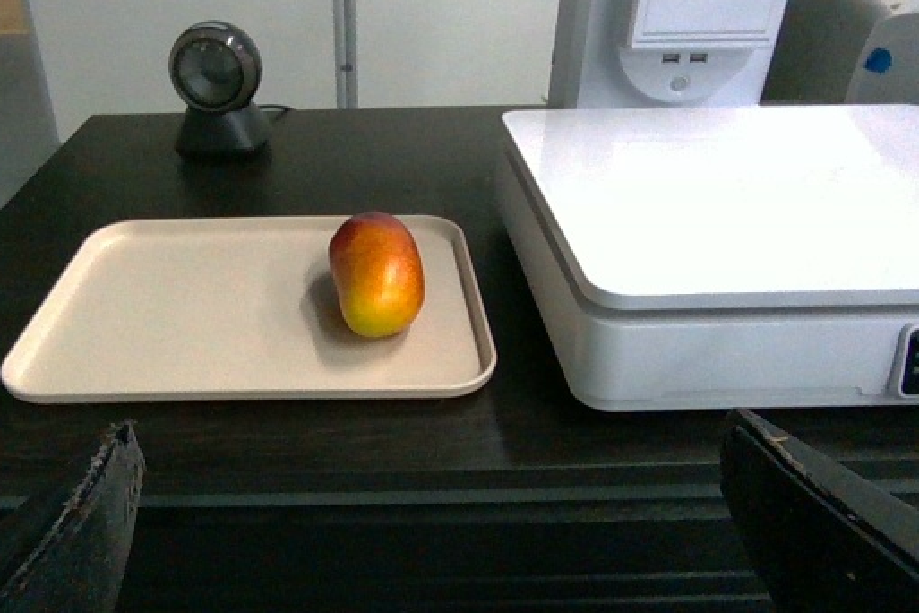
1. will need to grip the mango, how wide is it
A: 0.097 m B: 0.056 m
B: 0.056 m
